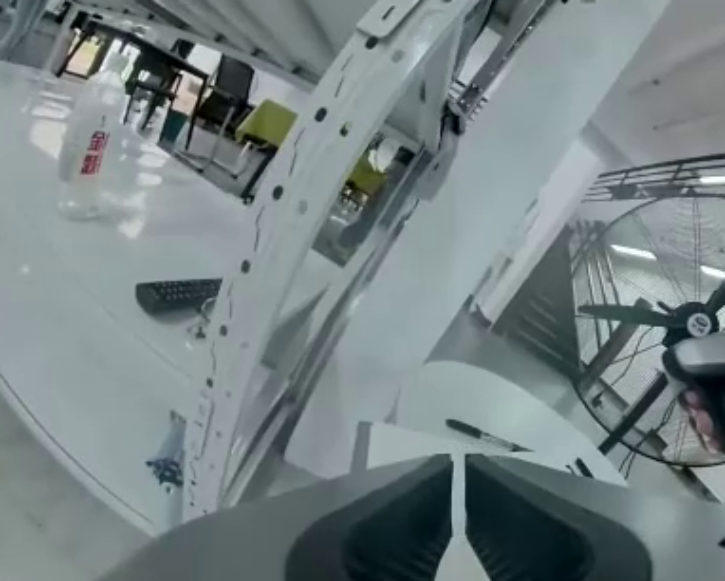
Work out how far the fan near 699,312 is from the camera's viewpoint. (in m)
It's 0.392 m away.
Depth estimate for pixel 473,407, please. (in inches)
Estimated at 14.9 in.
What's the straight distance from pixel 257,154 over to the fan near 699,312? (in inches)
I get 122.8 in.
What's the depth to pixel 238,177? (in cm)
About 264.5 cm from the camera.
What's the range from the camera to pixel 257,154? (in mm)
It's about 2601 mm away.
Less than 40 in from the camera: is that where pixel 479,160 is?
yes
